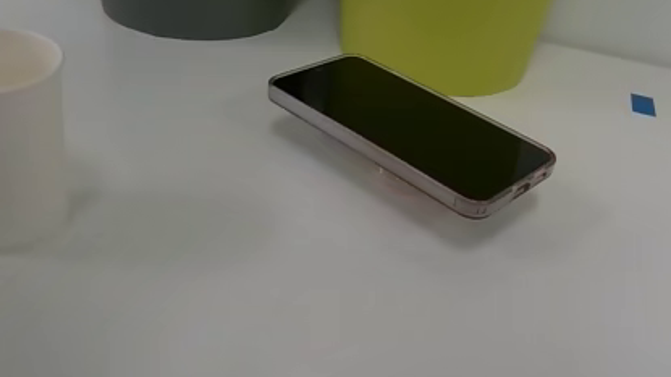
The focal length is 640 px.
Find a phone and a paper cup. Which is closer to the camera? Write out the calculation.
Phone: pixel (469, 164), depth: about 33.1 cm
Paper cup: pixel (33, 190), depth: about 29.0 cm
Comparison: 29.0 < 33.1
Answer: paper cup
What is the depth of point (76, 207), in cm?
32.3
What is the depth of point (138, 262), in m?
0.30
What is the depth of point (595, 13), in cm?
58.5
